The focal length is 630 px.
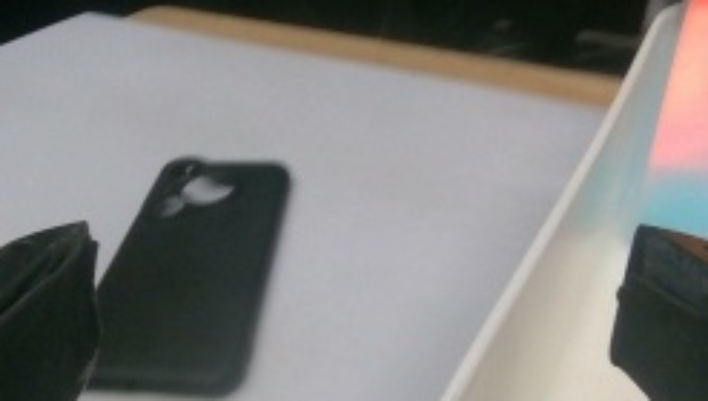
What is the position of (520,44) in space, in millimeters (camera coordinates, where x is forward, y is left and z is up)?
(2024, -512, 486)

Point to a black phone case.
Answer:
(196, 270)

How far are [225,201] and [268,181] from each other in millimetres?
28

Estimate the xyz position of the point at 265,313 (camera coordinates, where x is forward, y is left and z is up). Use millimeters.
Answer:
(273, 40, -50)

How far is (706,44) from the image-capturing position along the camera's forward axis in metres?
0.285

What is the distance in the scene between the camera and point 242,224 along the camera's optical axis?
311 millimetres

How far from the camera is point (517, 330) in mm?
152

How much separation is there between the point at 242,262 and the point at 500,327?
174 mm

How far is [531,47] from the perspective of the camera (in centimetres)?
195.3

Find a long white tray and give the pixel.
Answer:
[531, 310]

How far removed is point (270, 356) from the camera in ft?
0.827

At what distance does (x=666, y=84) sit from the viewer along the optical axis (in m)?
0.295

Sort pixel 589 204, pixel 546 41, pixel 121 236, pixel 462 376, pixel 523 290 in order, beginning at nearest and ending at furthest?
pixel 462 376
pixel 523 290
pixel 589 204
pixel 121 236
pixel 546 41

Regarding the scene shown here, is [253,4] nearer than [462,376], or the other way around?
[462,376]

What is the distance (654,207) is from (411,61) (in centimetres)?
29.2

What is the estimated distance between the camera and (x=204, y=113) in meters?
0.443

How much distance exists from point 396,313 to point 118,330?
119 millimetres

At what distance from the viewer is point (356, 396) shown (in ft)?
0.770

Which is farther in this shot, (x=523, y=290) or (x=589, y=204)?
(x=589, y=204)
